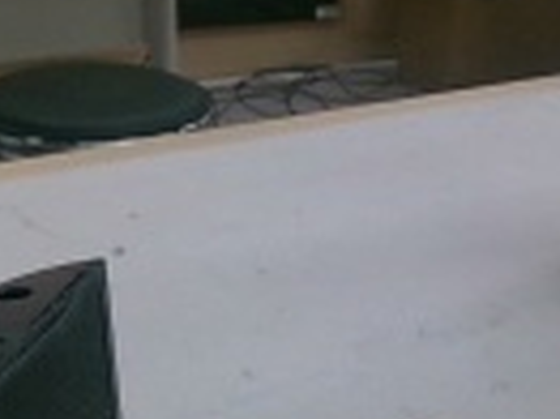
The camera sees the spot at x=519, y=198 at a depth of 437 mm.
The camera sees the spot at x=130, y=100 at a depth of 1259 mm.
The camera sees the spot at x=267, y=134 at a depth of 505 mm.
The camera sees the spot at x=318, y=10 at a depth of 2960 mm.
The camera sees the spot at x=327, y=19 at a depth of 2959 mm.
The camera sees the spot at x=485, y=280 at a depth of 359 mm.
